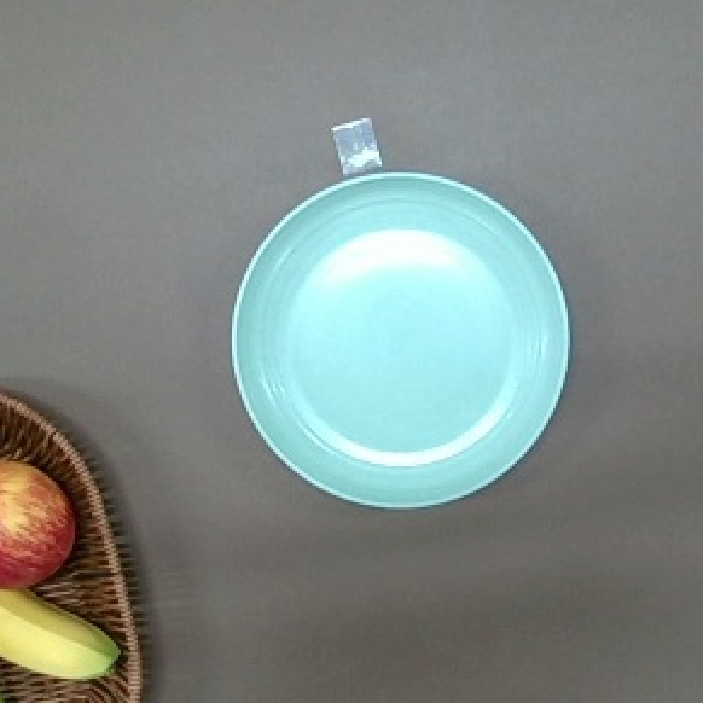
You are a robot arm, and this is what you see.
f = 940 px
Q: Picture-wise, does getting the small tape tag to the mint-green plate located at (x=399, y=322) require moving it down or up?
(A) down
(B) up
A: A
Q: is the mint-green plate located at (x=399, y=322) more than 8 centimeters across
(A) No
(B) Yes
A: B
